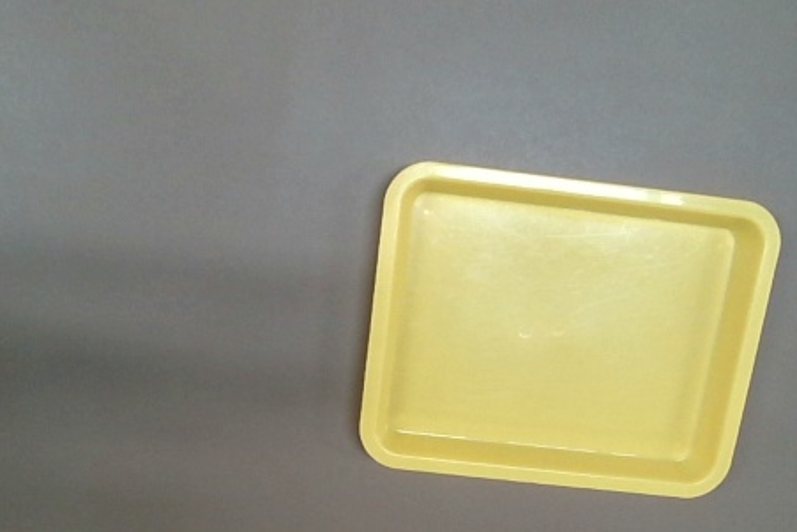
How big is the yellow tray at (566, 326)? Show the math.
True size ≈ 33.1 cm
Opposite edges: (373, 310), (754, 356)
Size in the image = sqrt((754 - 373)^2 + (356 - 310)^2) = 384 px
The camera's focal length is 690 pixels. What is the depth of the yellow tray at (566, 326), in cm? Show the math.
Distance = focal length * true size / size in the image = 690 * 33.1 / 384 = 59.5 cm
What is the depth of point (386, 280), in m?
0.576
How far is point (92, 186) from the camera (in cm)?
57.6
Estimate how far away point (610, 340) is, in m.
0.608
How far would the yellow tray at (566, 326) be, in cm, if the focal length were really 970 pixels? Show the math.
Distance = focal length * true size / size in the image = 970 * 33.1 / 384 = 83.6 cm
